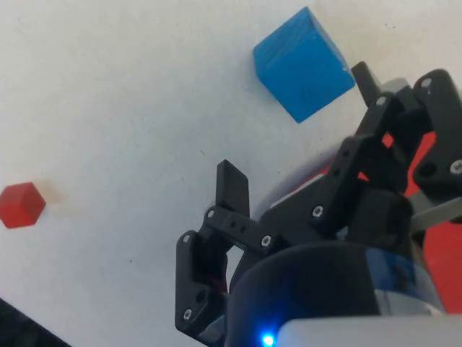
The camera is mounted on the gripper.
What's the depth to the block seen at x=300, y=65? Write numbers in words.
eleven inches
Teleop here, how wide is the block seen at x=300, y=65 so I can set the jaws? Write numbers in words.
two inches
